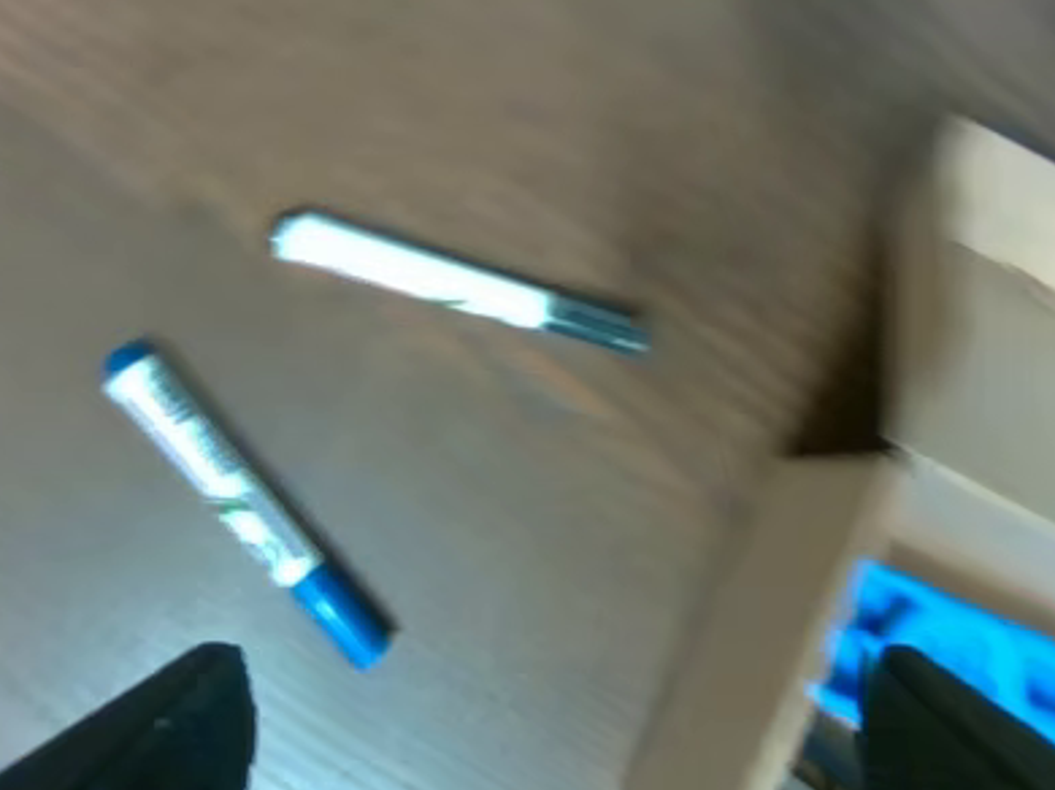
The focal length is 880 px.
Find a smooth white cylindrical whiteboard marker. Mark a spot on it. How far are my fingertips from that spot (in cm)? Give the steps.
Where the fingertips would meet: pixel (540, 694), depth ≈ 9.5 cm
Smooth white cylindrical whiteboard marker: pixel (144, 385), depth ≈ 29.8 cm
Forward = object depth − fingertip depth = 29.8 − 9.5 = 20.3 cm
Right of the fingertips ≈ -13.7 cm
Down from the fingertips ≈ -3.3 cm
Straight-line distance = √(forward² + right² + down²) = √(20.3² + (-13.7)² + (-3.3)²) = 24.7 cm
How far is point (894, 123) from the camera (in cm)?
34.6
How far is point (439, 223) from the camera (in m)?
0.327
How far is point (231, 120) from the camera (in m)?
0.323
